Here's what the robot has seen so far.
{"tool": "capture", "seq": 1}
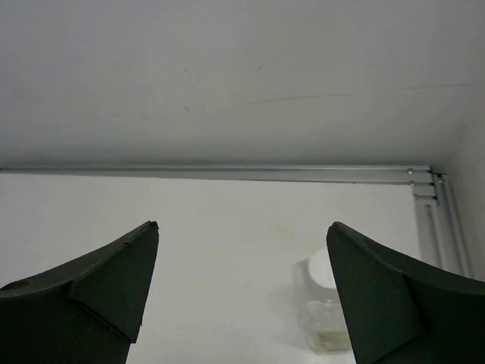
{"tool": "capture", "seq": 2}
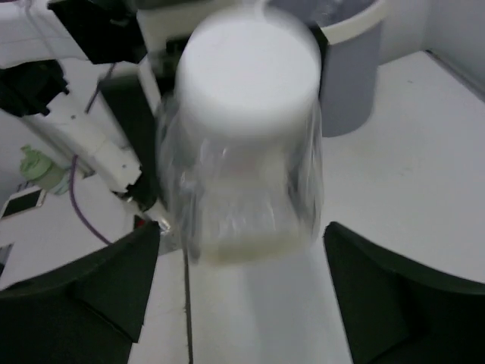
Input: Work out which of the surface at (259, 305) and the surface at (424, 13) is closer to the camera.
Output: The surface at (259, 305).
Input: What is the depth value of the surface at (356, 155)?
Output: 65.0 centimeters.
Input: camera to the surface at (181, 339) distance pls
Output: 52.1 centimeters.
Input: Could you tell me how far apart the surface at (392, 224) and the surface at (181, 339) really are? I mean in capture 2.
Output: 42.7 centimeters.
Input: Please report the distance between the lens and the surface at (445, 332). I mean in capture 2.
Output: 6.0 centimeters.
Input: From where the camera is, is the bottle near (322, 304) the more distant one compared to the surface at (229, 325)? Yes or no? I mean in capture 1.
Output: No.
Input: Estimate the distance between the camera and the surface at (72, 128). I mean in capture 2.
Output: 46.1 centimeters.
